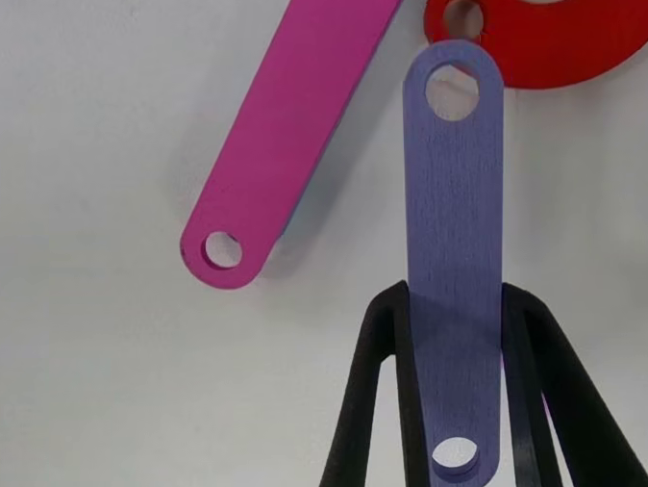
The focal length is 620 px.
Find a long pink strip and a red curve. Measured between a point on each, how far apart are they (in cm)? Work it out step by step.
Long pink strip: pixel (283, 134), depth ~ 13.9 cm
Red curve: pixel (561, 46), depth ~ 13.8 cm
Gap across the image ~ 6.5 cm
Depth gap = 13.9 - 13.8 = 0.1 cm
Total distance = sqrt(gap across the image**2 + depth gap**2) = sqrt(6.5**2 + 0.1**2) = 6.5 cm
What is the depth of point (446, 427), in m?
0.130
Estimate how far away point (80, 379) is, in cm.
17.1
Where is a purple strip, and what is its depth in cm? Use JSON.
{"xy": [453, 209], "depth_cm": 11.6}
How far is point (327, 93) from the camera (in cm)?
13.7
